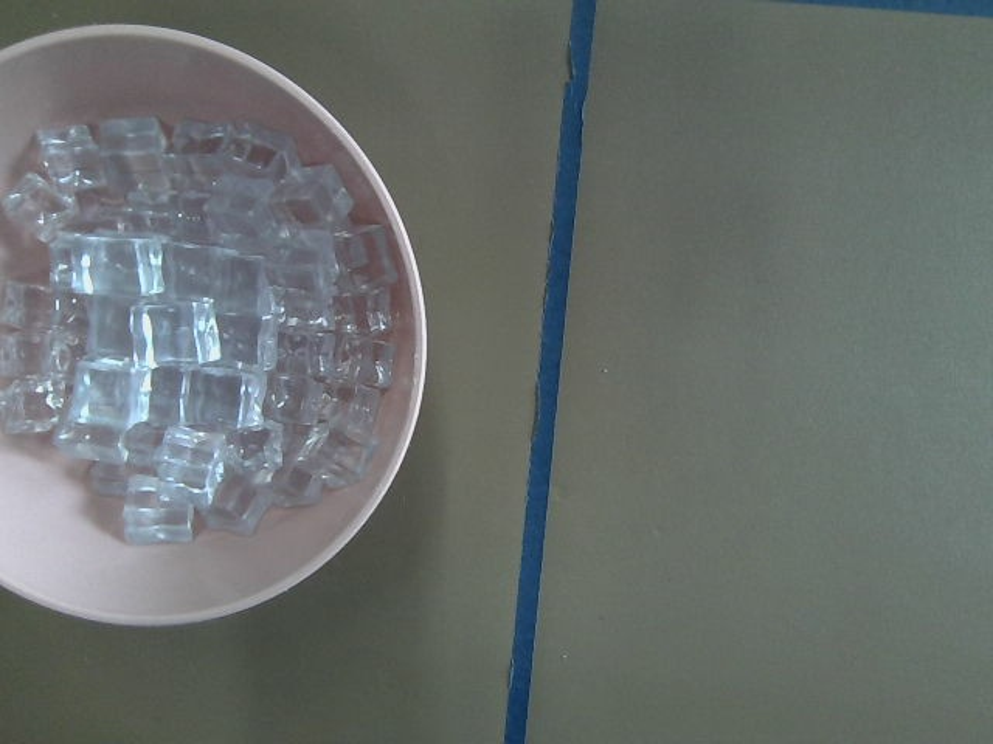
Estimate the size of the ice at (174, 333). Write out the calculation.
True size ≈ 3.4 cm
Endpoints: (132, 336), (218, 330)
Apparent size = √((218 − 132)² + (336 − 330)²) = 86 px
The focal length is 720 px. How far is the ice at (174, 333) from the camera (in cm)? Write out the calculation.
Distance = focal length × true size / apparent size = 720 × 3.4 / 86 = 28.5 cm
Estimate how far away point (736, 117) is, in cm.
31.4
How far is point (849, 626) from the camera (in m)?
0.336
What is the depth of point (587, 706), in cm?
34.7
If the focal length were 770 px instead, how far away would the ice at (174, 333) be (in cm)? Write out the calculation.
Distance = focal length × true size / apparent size = 770 × 3.4 / 86 = 30.4 cm
